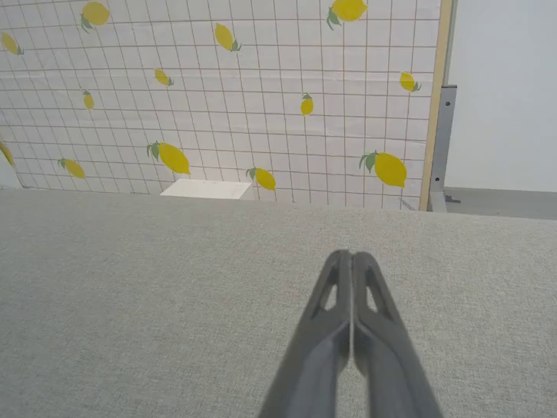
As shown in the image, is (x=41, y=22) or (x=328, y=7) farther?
(x=41, y=22)

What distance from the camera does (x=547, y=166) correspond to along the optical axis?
980 mm

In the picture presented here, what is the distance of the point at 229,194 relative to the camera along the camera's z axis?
1.05m

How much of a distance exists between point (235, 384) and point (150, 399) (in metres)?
0.06

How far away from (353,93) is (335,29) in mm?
141

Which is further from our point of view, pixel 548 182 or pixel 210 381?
pixel 548 182

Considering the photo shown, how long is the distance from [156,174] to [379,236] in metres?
0.91

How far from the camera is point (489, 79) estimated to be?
921 mm

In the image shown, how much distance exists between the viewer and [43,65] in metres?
1.10

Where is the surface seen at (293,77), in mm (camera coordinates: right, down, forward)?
(39, -308, 909)

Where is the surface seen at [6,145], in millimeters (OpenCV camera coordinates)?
(-833, -195, 1294)

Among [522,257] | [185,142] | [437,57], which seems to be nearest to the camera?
[522,257]

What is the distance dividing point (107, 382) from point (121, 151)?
3.269 ft

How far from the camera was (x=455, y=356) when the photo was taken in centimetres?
25.0

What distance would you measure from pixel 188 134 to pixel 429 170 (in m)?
0.64

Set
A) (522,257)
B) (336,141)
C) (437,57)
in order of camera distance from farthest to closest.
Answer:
(336,141)
(437,57)
(522,257)

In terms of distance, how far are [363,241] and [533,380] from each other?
20.3 cm

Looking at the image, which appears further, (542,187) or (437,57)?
(542,187)

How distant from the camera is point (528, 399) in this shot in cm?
21.5

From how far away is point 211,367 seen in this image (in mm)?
273

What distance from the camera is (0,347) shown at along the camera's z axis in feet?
1.04

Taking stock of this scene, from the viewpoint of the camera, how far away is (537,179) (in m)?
1.01

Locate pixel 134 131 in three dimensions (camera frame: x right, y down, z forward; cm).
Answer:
(-38.8, -21.4, 112.0)
